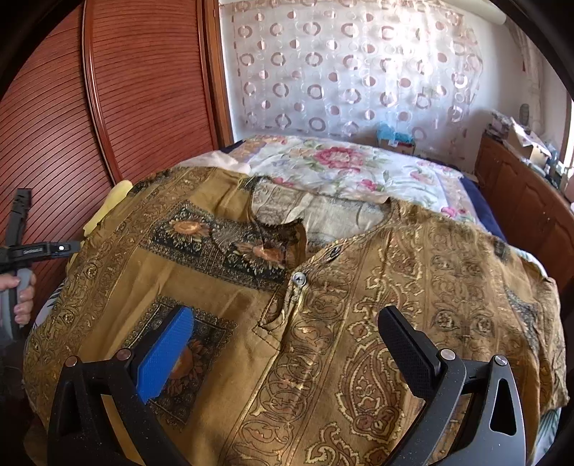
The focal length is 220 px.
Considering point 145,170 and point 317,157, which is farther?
point 317,157

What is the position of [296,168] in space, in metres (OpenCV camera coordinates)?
(0.044, -0.335, 0.944)

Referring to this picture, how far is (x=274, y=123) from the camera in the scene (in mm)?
1888

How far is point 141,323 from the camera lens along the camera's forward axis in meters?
0.160

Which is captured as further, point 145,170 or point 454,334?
point 145,170

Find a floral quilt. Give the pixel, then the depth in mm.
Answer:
(341, 165), 953 mm

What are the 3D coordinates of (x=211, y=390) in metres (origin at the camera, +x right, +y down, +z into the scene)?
(-0.047, 0.092, 0.111)

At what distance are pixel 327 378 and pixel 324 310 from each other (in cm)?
5.1

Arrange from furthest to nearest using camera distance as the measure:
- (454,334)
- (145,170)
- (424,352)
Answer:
(145,170) → (454,334) → (424,352)

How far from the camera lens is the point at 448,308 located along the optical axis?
139 millimetres

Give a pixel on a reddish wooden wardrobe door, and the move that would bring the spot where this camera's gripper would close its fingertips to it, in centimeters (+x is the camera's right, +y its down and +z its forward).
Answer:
[144, 90], offset (-59.5, -68.0, 48.3)

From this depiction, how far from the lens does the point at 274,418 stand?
0.105 m

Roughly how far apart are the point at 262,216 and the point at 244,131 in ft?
7.068

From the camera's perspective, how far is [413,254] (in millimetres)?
182

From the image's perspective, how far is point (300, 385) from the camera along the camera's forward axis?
123 mm

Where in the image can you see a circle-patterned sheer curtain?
[352, 68]

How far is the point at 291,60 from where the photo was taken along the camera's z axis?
4.620 feet

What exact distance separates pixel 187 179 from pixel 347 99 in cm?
178.3

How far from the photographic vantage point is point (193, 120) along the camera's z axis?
3.161 ft

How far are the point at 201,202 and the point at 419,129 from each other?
190.3cm

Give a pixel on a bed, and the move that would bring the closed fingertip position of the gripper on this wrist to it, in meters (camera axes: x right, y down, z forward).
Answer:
[466,186], offset (0.940, -0.333, 0.711)

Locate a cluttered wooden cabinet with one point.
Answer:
[520, 201]
